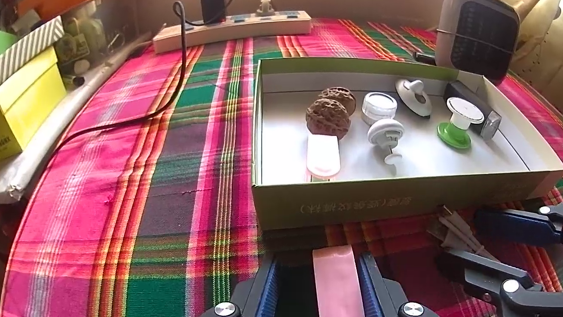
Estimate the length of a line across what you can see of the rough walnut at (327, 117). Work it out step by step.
True size: about 2.9 cm
Opposite edges: (306, 112), (349, 122)
Apparent size = sqrt((349 - 306)^2 + (122 - 112)^2) = 44 px
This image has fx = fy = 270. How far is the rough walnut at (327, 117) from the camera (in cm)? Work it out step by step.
Depth = focal length * true size / apparent size = 270 * 2.9 / 44 = 17.8 cm
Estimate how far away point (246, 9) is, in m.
0.45
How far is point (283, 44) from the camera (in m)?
0.33
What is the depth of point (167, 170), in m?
0.16
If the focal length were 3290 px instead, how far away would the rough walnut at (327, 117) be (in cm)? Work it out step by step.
Depth = focal length * true size / apparent size = 3290 * 2.9 / 44 = 216.8 cm
